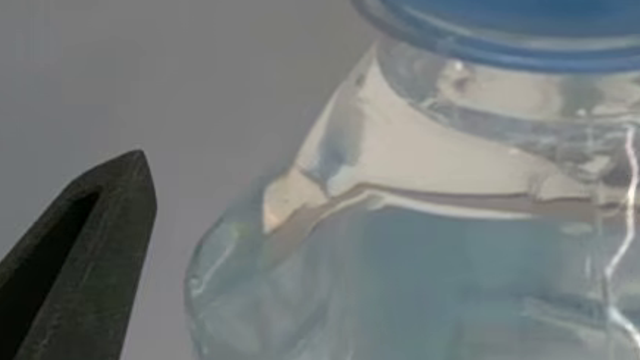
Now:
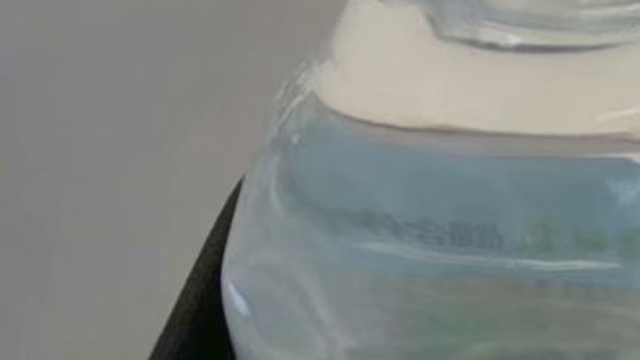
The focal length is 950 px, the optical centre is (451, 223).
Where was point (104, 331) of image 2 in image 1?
out of view
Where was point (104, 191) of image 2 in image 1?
out of view
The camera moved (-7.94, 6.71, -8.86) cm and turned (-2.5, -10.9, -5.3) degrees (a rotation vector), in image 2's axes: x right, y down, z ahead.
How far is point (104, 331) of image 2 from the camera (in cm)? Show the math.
Match in image 1: out of view, so can't triangulate
Estimated depth ≈ 23.9 cm
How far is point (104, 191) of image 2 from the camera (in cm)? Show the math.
Match in image 1: out of view, so can't triangulate
Estimated depth ≈ 22.1 cm
